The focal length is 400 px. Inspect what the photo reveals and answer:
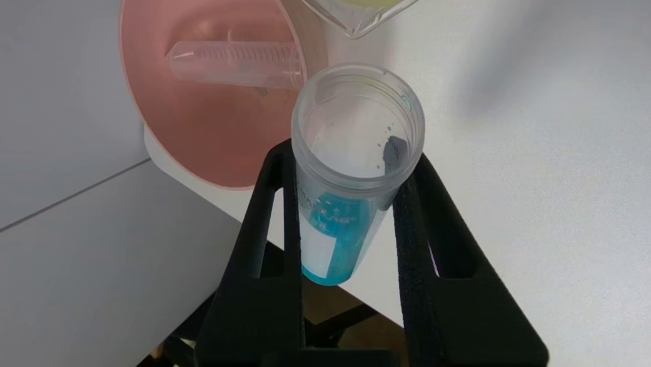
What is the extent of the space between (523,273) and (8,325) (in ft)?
1.46

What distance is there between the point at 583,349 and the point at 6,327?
48.2cm

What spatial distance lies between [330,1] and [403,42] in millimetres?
113

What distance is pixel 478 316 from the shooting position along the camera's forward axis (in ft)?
0.24

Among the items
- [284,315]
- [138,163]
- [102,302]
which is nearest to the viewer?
[284,315]

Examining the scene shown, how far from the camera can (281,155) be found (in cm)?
12.0

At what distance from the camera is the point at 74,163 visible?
1.155 feet

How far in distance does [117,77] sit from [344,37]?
0.21m

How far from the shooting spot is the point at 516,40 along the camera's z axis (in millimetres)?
226

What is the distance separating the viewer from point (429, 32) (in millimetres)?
247

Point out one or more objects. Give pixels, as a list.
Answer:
- blue test tube (344, 196)

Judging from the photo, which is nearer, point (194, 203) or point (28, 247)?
point (28, 247)

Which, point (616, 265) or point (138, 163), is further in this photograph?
point (138, 163)

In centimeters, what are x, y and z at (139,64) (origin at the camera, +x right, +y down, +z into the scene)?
(-13.1, -8.4, 27.4)

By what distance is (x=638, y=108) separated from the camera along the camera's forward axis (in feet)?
0.70

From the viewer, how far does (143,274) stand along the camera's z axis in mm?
529

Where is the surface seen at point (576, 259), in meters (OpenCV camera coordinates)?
(0.160, 0.048, 0.265)

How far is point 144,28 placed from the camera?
0.26 metres
